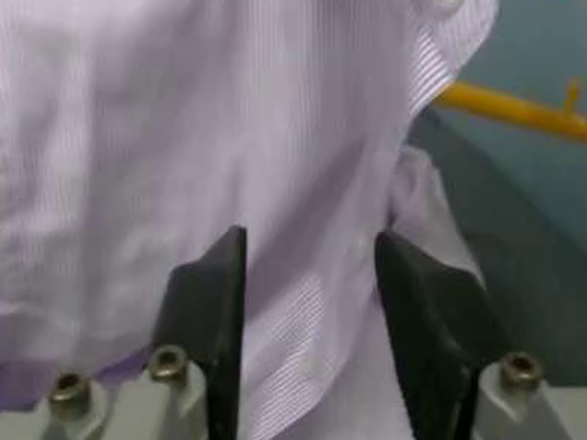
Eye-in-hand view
What's the z-distance of the spot at pixel x=583, y=70 from the camera, in centimeters?
50.5 centimeters
From this vantage point, how far off is the spot at pixel x=548, y=55, in centimeters?
53.4 centimeters
is the camera less than 100 centimeters away from the spot at pixel x=519, y=208
Reply YES or NO.
YES
What depth would a depth sensor at the camera report for the spot at pixel x=548, y=235, in centimeters?
53.2 centimeters
